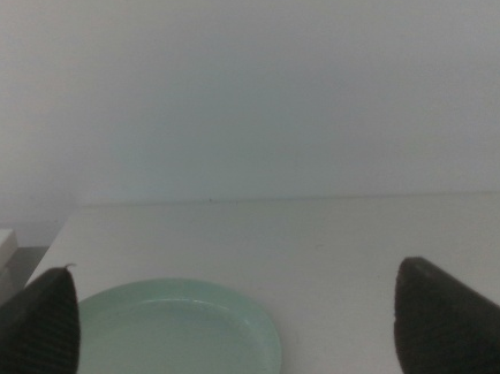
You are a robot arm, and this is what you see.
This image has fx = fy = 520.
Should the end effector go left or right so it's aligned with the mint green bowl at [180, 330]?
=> Left.
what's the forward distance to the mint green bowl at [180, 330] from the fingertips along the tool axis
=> Approx. 24.2 centimeters.
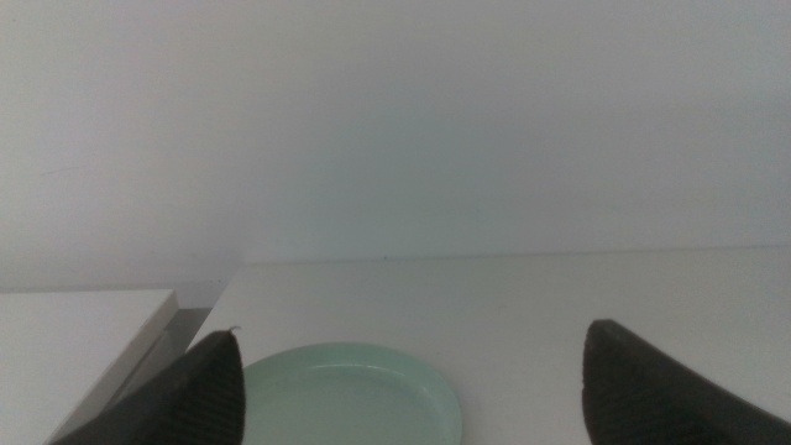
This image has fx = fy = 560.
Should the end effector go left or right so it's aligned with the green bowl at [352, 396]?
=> Left.
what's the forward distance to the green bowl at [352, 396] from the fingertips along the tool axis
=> Approx. 24.5 centimeters.
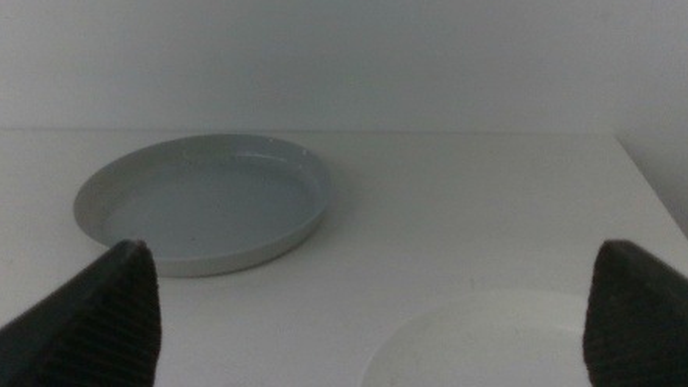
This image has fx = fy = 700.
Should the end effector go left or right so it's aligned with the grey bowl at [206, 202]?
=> Left.
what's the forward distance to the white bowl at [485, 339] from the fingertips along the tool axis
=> Approx. 22.8 centimeters.
